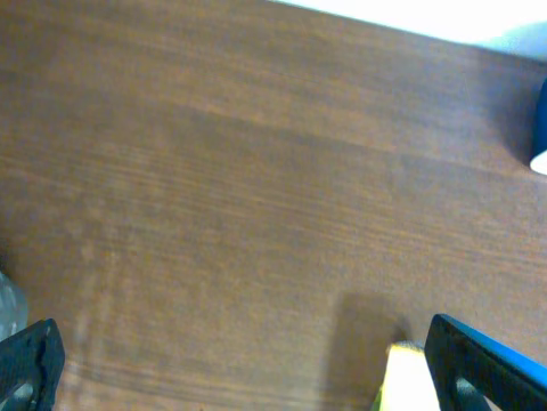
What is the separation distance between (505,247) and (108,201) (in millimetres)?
399

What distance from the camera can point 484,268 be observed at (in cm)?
38.4

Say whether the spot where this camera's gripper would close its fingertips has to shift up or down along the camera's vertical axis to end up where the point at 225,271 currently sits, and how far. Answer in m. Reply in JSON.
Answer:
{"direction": "down", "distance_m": 0.027}

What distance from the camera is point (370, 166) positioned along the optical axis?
391 millimetres

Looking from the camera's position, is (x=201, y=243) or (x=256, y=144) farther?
(x=256, y=144)

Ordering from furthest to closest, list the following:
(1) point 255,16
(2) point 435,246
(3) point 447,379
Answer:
1. (1) point 255,16
2. (2) point 435,246
3. (3) point 447,379

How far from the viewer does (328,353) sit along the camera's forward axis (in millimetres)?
342

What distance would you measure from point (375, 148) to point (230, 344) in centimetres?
24.3

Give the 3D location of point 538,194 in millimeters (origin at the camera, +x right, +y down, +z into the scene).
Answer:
(282, -12, 412)

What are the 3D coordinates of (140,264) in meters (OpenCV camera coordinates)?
(-0.123, 0.054, 0.334)

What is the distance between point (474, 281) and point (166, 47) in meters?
0.397

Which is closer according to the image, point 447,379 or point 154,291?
point 447,379

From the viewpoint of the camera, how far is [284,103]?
39.4 cm

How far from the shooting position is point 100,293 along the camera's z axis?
1.059 ft

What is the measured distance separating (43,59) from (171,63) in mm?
131

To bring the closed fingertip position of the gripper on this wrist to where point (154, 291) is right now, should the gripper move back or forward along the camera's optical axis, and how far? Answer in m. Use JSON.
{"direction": "forward", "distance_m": 0.236}

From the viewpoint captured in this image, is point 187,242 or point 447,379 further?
point 187,242

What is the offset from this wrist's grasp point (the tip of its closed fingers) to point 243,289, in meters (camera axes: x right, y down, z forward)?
(-0.021, 0.044, 0.248)

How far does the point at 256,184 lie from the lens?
36.8cm

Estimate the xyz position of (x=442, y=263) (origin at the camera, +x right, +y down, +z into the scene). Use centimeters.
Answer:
(16.7, 5.7, 37.9)

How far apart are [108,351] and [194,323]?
7.7 cm

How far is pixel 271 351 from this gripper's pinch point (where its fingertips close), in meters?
0.259

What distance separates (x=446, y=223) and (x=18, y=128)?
439 millimetres

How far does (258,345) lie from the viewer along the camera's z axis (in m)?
0.334

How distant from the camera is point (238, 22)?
16.07 inches

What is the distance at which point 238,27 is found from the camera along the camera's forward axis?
1.334 ft

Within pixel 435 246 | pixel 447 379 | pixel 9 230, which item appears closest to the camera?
pixel 447 379
